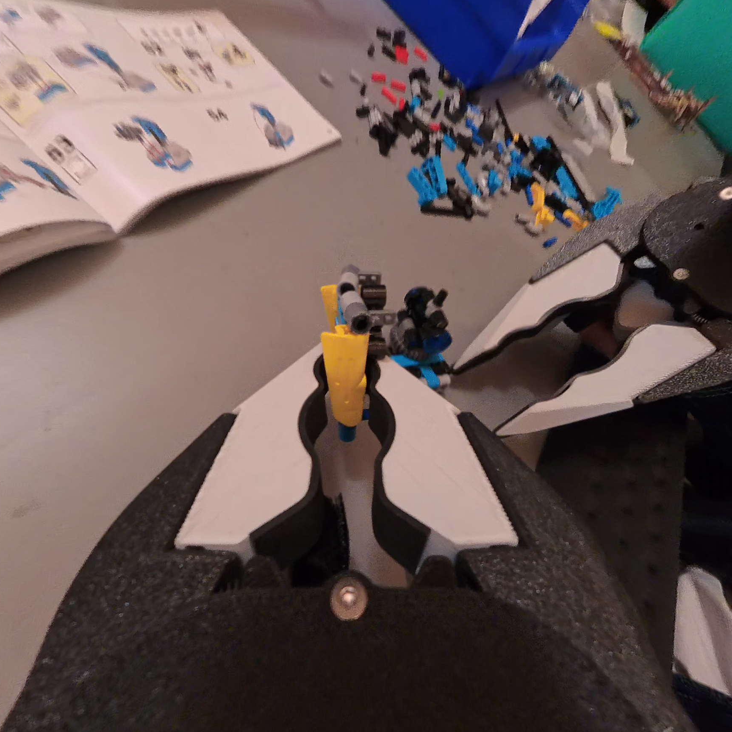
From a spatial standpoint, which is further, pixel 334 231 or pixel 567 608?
pixel 334 231

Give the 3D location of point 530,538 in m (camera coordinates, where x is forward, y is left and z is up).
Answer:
(0.064, -0.031, -0.033)

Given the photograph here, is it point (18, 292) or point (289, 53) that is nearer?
point (18, 292)

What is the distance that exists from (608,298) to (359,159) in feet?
0.65

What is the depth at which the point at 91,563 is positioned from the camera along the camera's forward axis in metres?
0.06

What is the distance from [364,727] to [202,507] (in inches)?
1.79

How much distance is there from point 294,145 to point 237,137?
4.0cm

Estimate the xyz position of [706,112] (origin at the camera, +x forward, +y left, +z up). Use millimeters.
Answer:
(950, -884, 657)

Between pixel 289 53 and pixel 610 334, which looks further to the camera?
pixel 289 53

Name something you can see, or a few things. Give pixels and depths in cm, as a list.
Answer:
- worktop [167, 367]: 15.0 cm
- yellow-and-grey assembly [345, 376]: 11.1 cm

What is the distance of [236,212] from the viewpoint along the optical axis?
0.20 metres

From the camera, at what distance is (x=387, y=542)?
2.97 inches

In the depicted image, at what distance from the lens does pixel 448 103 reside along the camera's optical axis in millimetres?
360

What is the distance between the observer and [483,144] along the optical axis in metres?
0.36

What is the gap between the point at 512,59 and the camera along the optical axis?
0.38 metres

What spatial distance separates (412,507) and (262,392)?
0.182 ft

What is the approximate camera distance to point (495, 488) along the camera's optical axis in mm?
74

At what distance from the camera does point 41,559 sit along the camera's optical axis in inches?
4.29
